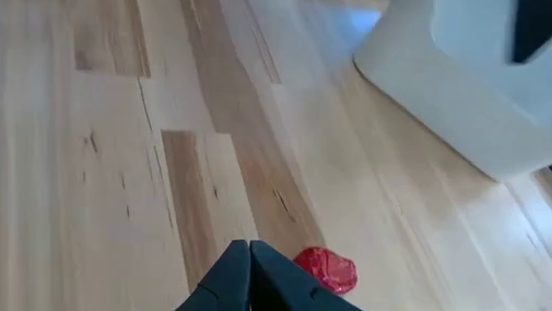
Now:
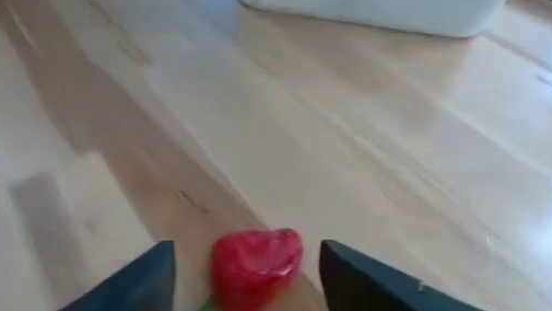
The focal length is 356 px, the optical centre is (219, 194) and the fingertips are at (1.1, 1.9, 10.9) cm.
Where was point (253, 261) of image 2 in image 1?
[329, 271]
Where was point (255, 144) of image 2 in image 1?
[335, 185]
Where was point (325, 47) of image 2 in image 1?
[401, 137]
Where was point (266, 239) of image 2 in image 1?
[337, 261]
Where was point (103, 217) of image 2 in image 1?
[225, 188]
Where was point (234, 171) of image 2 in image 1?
[317, 198]
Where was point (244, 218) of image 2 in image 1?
[316, 235]
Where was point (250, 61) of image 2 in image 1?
[348, 120]
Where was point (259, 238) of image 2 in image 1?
[335, 258]
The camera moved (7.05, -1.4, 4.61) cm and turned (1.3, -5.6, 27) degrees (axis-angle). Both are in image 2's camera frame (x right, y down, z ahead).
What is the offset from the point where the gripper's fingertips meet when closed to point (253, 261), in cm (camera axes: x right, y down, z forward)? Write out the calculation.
Match in image 1: (329, 271)
Lens distortion: small
Without the rotation = (329, 271) rotated by (-1.3, 5.6, -27) degrees = (394, 213)
Disparity in x = 394 - 253 = 141 px
Pixels from centre = 394 - 219 = 175 px
Depth = (focal length × move right - pixels from centre × move ahead) / disparity = (356 × 7.05 - 175 × 4.61) / 141 = (2509.8 - 806.75) / 141 = 1703.05 / 141 = 12.1 cm
Right of the camera = (x - centre x) × depth / focal length = (253 - 219) × 12.1 / 356 = 1.2 cm
Down from the camera = (y - centre y) × depth / focal length = (261 - 194) × 12.1 / 356 = 2.3 cm
From the fingertips = (right, down, depth) - fingertips = (1.2, 2.3, 12.1) - (1.1, 1.9, 10.9) = (0.1, 0.4, 1.2) cm
Between the fingers? maybe
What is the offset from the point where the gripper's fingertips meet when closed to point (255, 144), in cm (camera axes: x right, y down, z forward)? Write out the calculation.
Match in image 1: (335, 185)
Lens distortion: small
Without the rotation = (335, 185) rotated by (-1.3, 5.6, -27) degrees = (358, 131)
Disparity in x = 358 - 255 = 103 px
Pixels from centre = 358 - 219 = 139 px
Depth = (focal length × move right - pixels from centre × move ahead) / disparity = (356 × 7.05 - 139 × 4.61) / 103 = (2509.8 - 640.79) / 103 = 1869.01 / 103 = 18.1 cm
Right of the camera = (x - centre x) × depth / focal length = (255 - 219) × 18.1 / 356 = 1.8 cm
Down from the camera = (y - centre y) × depth / focal length = (144 - 194) × 18.1 / 356 = -2.5 cm
From the fingertips = (right, down, depth) - fingertips = (1.8, -2.5, 18.1) - (1.1, 1.9, 10.9) = (0.7, -4.4, 7.2) cm
Between the fingers? no
